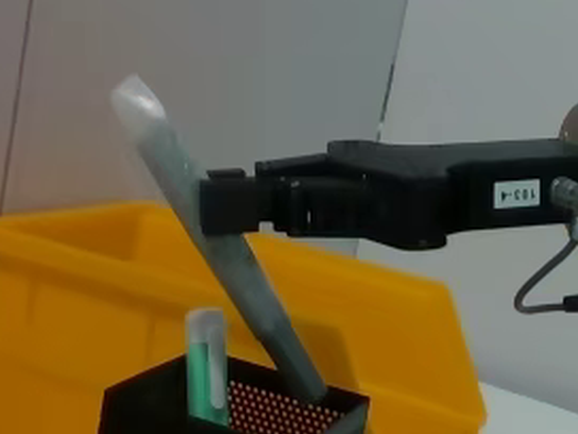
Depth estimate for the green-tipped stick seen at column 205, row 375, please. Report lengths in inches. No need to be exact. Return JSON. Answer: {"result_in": 19}
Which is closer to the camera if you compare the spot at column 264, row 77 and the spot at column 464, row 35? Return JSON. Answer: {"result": "spot at column 264, row 77"}
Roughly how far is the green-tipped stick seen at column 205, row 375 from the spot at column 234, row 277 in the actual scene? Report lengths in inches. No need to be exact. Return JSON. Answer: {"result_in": 2}
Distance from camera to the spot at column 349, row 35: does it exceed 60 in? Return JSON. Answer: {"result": false}
